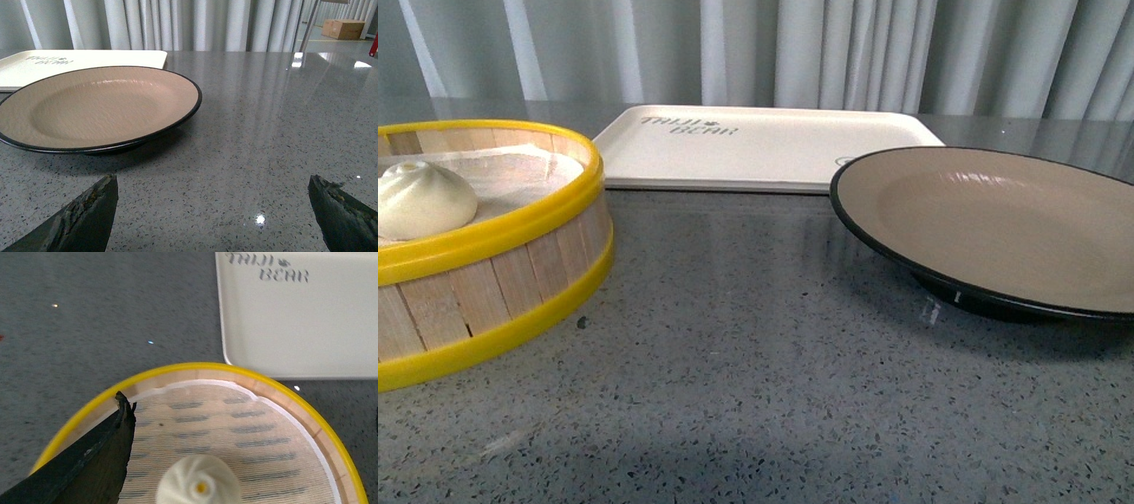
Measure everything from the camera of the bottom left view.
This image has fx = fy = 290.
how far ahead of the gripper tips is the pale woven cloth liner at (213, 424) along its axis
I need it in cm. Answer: Approximately 11.2 centimetres
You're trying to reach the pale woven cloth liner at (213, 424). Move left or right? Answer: Left
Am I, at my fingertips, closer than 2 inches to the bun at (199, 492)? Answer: Nope
